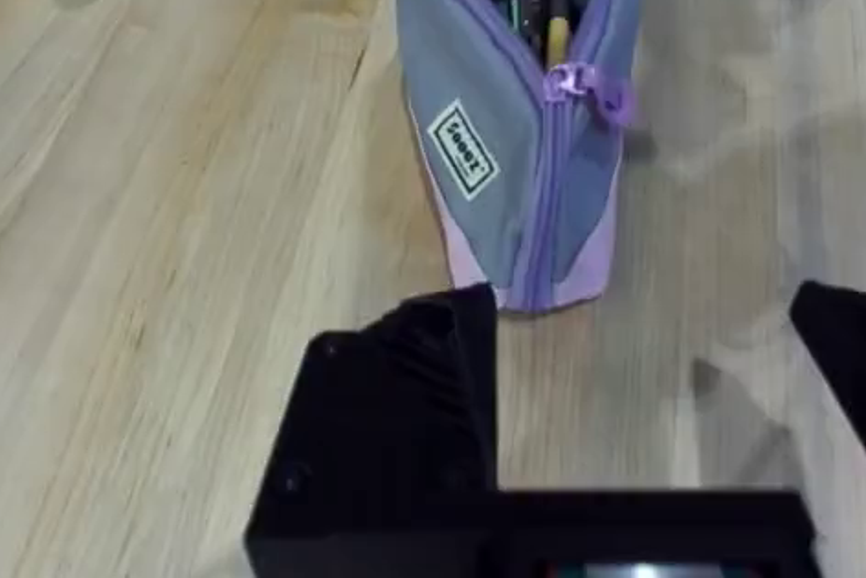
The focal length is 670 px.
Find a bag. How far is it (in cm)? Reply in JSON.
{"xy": [518, 122], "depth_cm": 25.3}
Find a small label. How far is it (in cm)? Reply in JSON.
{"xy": [468, 158], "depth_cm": 27.6}
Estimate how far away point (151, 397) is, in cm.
28.6
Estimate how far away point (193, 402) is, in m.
0.285
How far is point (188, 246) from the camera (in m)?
0.316
